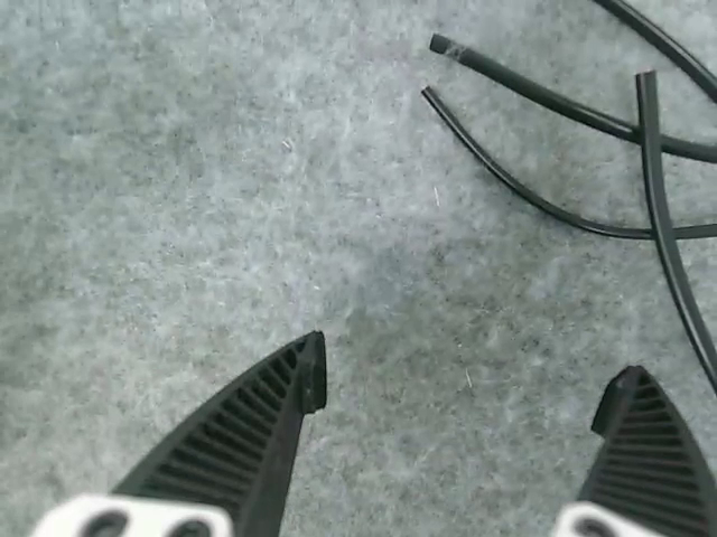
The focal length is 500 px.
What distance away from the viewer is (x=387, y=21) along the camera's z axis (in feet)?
0.570

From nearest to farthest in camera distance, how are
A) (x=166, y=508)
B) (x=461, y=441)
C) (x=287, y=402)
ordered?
(x=166, y=508) < (x=287, y=402) < (x=461, y=441)

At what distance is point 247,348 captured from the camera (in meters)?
0.160

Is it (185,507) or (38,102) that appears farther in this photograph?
(38,102)

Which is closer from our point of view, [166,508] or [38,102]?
[166,508]

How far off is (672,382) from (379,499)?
98 millimetres

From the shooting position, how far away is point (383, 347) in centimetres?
16.0

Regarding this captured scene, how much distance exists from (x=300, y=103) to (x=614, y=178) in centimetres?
10.7

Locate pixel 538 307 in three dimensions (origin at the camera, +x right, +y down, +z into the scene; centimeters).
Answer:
(5.4, 1.2, 16.2)

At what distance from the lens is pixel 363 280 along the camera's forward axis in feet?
0.535

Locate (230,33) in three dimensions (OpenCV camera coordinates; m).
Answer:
(-0.047, -0.081, 0.173)

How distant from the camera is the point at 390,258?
0.164 metres

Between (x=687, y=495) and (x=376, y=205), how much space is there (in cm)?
11.4

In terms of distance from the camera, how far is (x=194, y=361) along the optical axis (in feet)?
0.524

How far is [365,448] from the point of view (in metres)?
0.156

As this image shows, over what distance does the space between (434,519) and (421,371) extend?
0.044 metres

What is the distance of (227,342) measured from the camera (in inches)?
6.31

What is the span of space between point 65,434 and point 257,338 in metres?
0.065

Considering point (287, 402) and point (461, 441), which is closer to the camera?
point (287, 402)

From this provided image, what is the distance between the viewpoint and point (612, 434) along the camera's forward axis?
0.095m

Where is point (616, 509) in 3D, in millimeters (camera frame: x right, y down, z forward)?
(39, 38, 79)

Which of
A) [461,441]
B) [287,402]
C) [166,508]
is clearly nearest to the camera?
[166,508]

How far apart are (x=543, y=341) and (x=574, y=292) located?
19 mm
